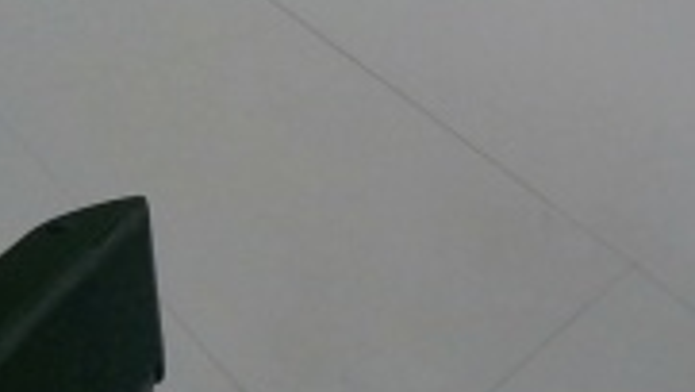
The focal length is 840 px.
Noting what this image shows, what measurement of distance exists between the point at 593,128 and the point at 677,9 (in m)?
0.070

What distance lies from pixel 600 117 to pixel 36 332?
0.200m

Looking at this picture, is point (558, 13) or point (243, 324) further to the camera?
point (558, 13)

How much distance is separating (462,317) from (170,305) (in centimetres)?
7.0

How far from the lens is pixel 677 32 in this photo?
0.267 m

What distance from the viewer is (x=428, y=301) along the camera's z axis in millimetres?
203

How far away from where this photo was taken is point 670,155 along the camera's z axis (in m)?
0.231

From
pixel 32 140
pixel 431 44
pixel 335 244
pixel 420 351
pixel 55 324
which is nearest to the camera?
pixel 55 324

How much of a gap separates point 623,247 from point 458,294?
46 millimetres

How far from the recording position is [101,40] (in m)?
0.273

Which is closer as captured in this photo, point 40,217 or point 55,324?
point 55,324

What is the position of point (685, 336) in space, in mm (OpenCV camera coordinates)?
(81, 34, 192)

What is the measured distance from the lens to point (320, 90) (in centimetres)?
25.4

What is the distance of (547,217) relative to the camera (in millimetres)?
218

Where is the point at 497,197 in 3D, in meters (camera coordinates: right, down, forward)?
(0.041, 0.001, 0.223)

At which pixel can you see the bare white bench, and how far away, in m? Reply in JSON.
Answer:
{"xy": [585, 17], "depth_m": 0.273}

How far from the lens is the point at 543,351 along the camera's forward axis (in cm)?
19.2

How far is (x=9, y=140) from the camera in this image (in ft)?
0.803
